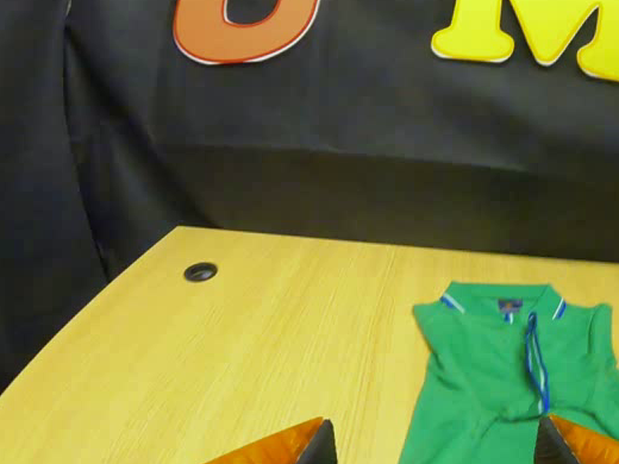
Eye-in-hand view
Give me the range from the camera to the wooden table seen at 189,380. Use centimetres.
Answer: Around 38.5 cm.
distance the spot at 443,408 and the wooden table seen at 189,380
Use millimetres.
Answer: Around 272 mm.
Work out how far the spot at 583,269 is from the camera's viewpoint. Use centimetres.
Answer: Around 46.2 cm.
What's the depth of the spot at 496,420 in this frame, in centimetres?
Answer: Around 27.1 cm.
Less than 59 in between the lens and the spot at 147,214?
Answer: Yes.
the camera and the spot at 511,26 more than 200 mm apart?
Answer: Yes.
